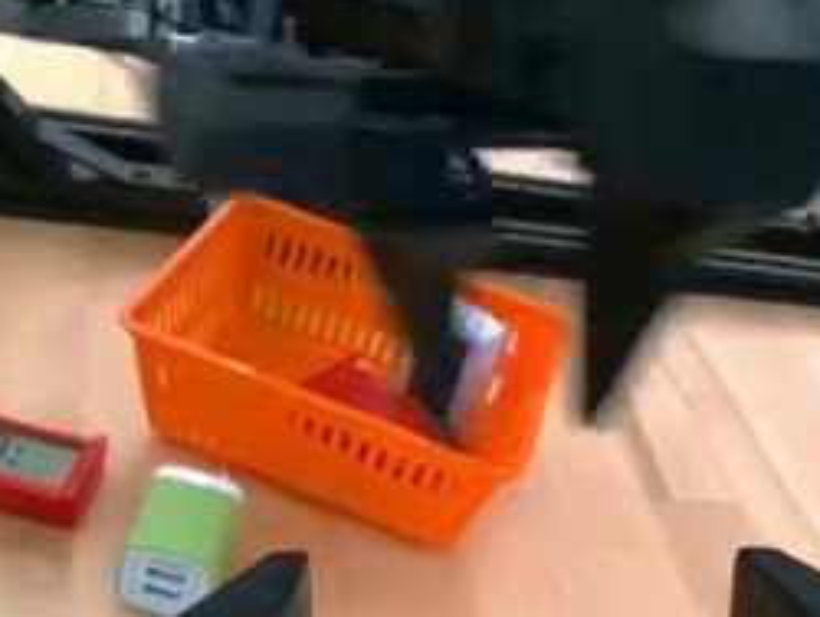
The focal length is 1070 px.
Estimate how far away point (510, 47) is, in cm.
23.9
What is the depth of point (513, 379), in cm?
44.1
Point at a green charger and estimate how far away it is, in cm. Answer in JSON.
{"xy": [182, 539], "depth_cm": 35.2}
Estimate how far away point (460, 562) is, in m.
0.403
